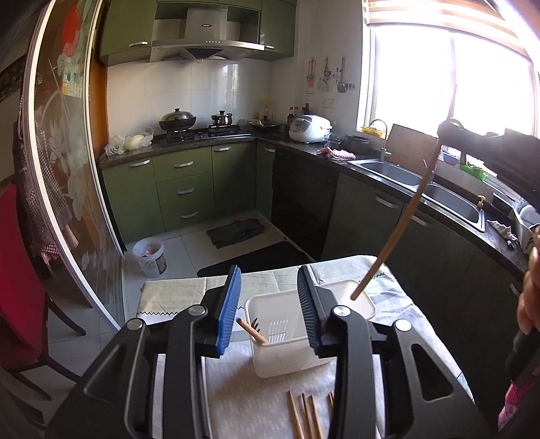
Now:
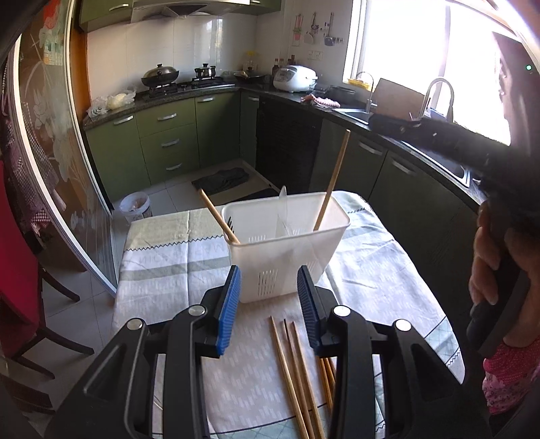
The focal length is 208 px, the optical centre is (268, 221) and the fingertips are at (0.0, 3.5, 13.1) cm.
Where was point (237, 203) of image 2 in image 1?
[260, 295]
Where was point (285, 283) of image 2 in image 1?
[305, 363]
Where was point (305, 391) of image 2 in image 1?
out of view
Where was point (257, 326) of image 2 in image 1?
[275, 400]
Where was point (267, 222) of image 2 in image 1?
[290, 311]
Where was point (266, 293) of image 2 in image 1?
[285, 368]
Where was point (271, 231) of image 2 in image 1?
[293, 318]
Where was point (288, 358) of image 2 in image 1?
[305, 429]
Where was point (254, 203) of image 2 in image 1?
[277, 295]
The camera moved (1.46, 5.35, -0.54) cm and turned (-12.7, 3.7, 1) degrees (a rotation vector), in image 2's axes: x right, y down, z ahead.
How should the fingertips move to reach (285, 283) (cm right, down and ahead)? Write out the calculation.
Same point in image 1: (305, 363)
Lens distortion: too large to triangulate
Estimated depth: about 29.2 cm
Right of the camera: about 2.5 cm
Down from the camera: about 9.1 cm
Offset = (right, down, depth) - fingertips = (2.5, 9.1, 29.2) - (0.0, 3.5, 13.1) = (2.5, 5.6, 16.1) cm
Between the fingers? no
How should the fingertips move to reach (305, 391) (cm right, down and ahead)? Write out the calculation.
Same point in image 1: out of view, so can't triangulate
Estimated depth: about 21.1 cm
Right of the camera: about 5.1 cm
Down from the camera: about 23.3 cm
Offset = (right, down, depth) - fingertips = (5.1, 23.3, 21.1) - (0.0, 3.5, 13.1) = (5.1, 19.8, 8.0) cm
Between the fingers? no
